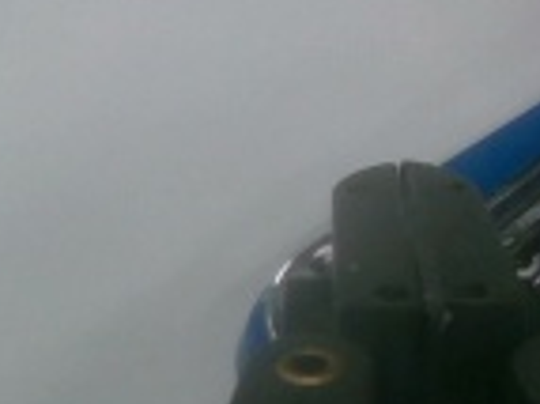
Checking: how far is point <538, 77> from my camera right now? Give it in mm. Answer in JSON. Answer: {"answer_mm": 185}
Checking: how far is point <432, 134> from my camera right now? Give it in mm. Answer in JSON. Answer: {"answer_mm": 174}
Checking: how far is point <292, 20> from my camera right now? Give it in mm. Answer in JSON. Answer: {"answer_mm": 200}
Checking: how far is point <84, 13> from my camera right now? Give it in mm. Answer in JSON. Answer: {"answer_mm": 203}
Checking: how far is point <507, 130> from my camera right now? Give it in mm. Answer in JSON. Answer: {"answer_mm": 158}
